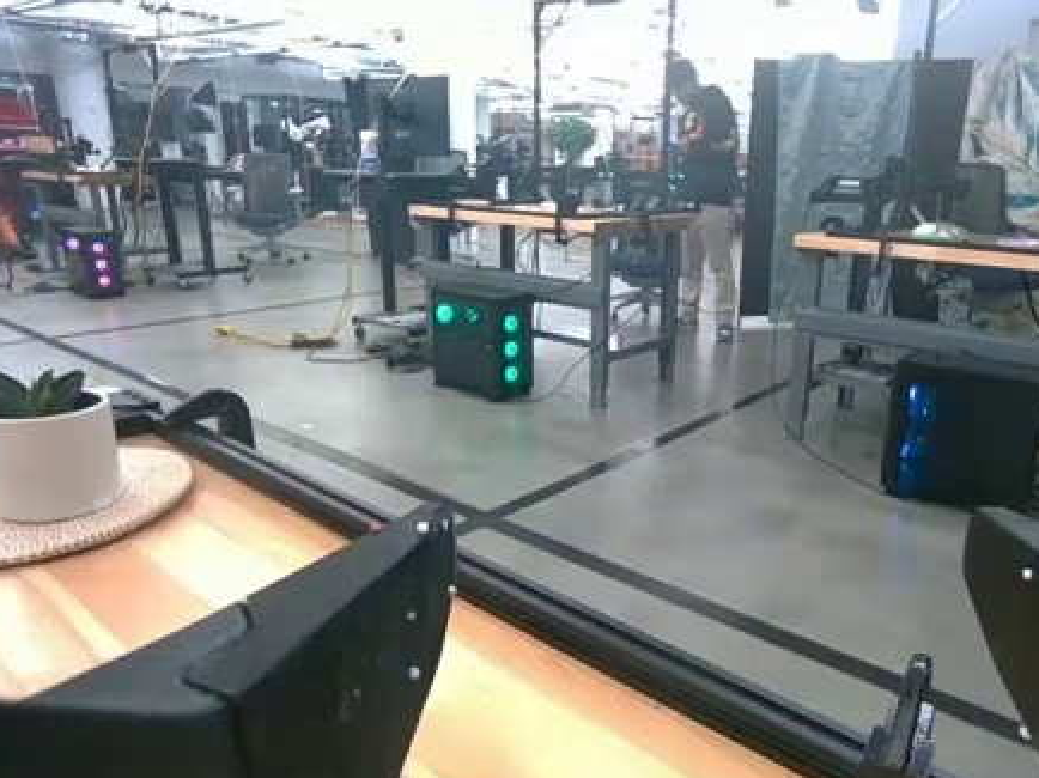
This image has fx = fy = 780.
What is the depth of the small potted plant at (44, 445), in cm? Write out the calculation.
Actual size: about 9.4 cm
Endpoints: (28, 386), (64, 517)
Size in the image = sqrt((64 - 28)^2 + (517 - 386)^2) = 136 px
Depth = focal length * actual size / size in the image = 780 * 9.4 / 136 = 53.9 cm
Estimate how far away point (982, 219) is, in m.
2.241
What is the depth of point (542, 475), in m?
2.267
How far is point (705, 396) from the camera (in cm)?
305.6
